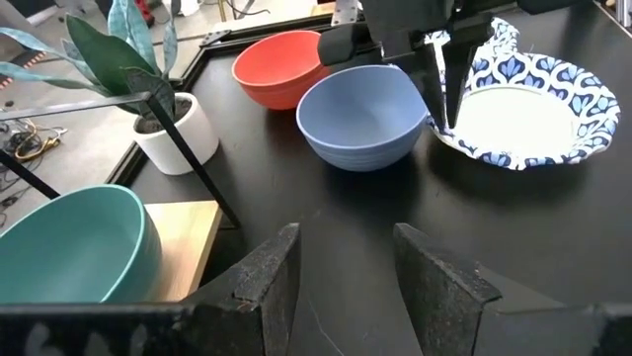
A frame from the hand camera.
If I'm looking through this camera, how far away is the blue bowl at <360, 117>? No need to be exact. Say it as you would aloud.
forty-two centimetres

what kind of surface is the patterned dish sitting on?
it's sitting on a dark, smooth tabletop.

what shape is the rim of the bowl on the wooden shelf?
its rim is round.

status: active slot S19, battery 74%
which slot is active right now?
the active slot is S19.

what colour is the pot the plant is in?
the plant's pot is white.

